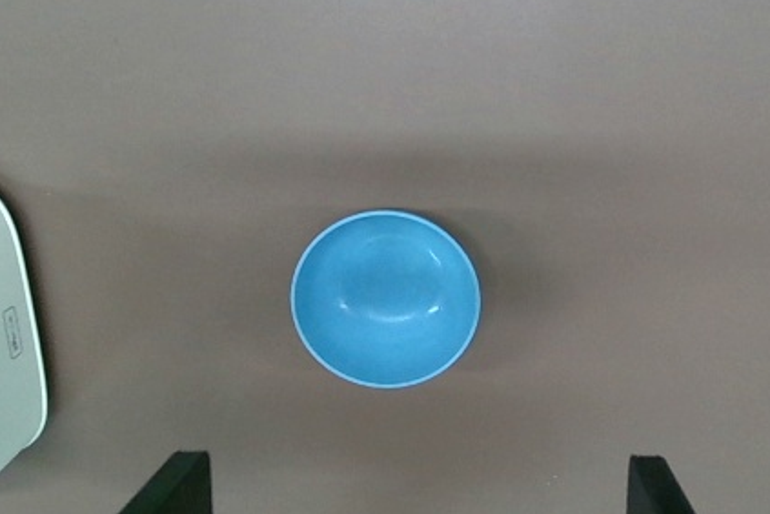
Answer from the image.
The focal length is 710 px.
Input: Tell me whether the jaws would still fall short of the blue bowl seen at (386, 305) once pushed 200 mm along their axis.
[1] No [2] Yes
Output: [2]
Input: Camera view: the blue bowl seen at (386, 305) left or right of the gripper?
[1] right [2] left
Output: [2]
